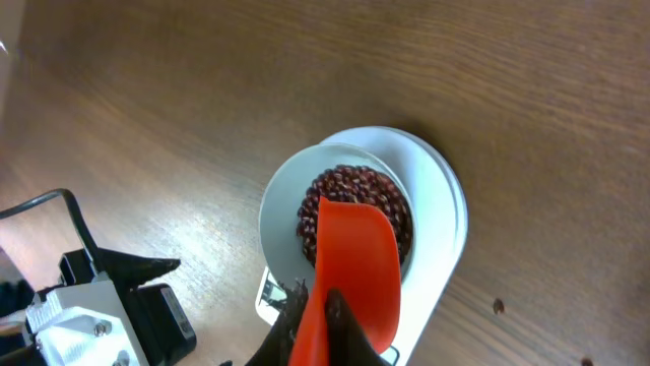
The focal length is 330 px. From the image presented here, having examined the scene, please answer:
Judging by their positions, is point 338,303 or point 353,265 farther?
point 353,265

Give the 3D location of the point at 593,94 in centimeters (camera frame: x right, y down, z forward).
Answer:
(19.0, -6.2, 22.8)

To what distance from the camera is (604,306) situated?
222 mm

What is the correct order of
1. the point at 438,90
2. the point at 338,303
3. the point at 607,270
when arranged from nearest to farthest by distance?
the point at 338,303
the point at 607,270
the point at 438,90

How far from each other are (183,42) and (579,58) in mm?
428

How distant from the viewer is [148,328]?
0.16 m

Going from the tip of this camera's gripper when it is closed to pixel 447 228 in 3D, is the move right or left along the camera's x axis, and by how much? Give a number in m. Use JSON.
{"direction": "right", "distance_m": 0.090}

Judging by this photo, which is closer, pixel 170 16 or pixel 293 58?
pixel 293 58

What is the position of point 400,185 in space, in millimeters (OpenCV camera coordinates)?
(48, 2, 202)

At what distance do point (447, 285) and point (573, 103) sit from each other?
16.5 cm

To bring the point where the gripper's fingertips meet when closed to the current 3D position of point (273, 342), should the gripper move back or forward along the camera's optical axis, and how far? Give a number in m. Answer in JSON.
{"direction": "back", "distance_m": 0.032}

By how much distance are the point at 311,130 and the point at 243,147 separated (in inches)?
3.55

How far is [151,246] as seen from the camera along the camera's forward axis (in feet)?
1.48

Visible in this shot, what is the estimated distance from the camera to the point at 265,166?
36.1 cm

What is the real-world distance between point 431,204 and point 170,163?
34.6 centimetres

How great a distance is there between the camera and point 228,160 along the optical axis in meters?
0.39

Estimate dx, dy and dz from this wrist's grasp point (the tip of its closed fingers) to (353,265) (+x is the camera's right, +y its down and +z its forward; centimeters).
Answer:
(1.1, -0.8, 1.3)

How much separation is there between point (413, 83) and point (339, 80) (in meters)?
0.07

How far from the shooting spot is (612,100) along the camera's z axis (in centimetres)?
22.3

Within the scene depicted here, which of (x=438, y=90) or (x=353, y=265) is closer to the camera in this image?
(x=353, y=265)

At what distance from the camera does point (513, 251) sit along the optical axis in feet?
0.81

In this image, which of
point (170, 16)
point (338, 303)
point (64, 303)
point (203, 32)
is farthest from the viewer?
point (170, 16)

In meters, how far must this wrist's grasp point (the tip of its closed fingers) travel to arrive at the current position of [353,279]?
0.01

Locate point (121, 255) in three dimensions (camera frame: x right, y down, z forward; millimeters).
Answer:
(-144, 53, 235)

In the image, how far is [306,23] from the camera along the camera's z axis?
342 mm

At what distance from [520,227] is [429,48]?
16.3 centimetres

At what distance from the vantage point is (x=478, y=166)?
10.28 inches
